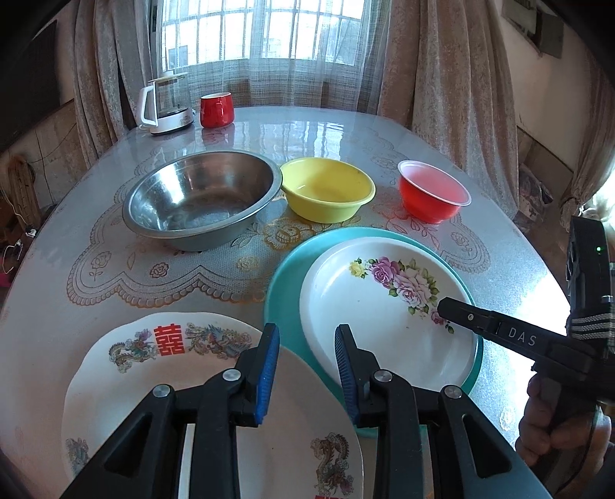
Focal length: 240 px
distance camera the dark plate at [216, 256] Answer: Not found.
How far back from the lens is the dragon plate at [162, 369]? Answer: 12.7 centimeters.
What's the z-distance of point [119, 228] from the camera? Answer: 23.8 centimeters.
